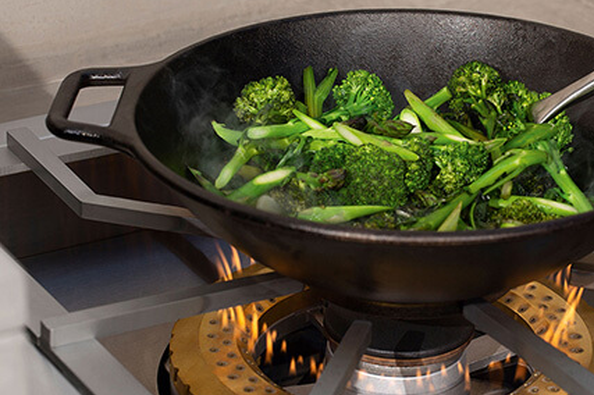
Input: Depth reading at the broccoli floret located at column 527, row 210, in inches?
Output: Maybe 36.1 in.
